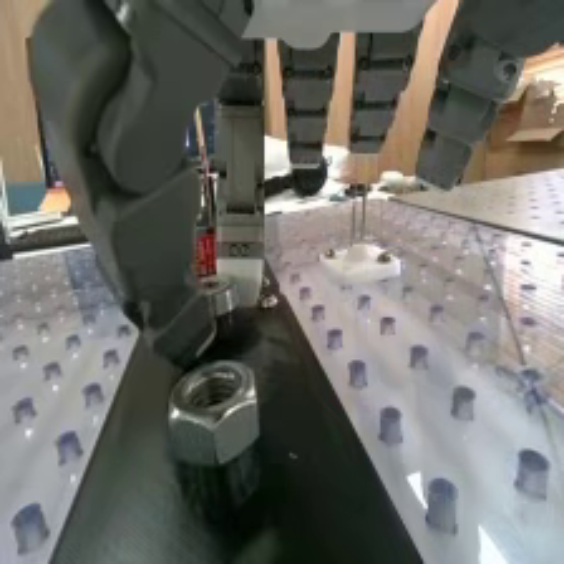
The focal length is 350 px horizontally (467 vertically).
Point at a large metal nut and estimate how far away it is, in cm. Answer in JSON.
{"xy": [215, 409], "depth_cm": 7.1}
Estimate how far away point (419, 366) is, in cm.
12.3
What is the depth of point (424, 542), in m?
0.07
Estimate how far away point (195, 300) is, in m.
0.11
